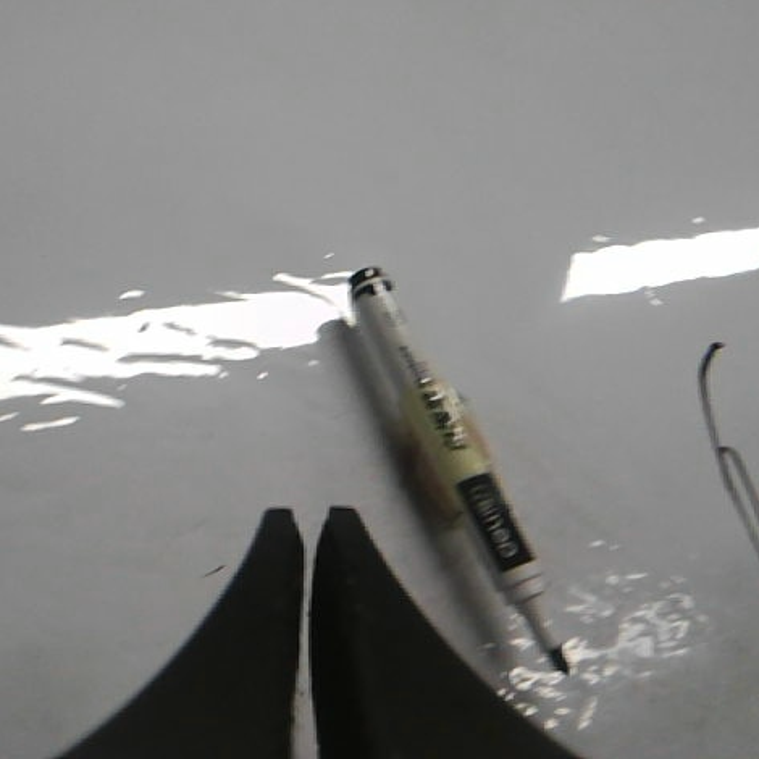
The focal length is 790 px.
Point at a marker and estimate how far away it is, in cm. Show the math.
Position in the image: (446, 440)
Opposite edges: (369, 269), (534, 636)
Size in the image = √((534 - 369)² + (636 - 269)²) = 402 px
Actual size ≈ 13.0 cm
Distance from the camera = focal length · actual size / size in the image = 790 · 13.0 / 402 = 25.5 cm
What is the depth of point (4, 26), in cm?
30.9
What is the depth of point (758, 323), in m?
0.374
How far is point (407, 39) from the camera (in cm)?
39.6
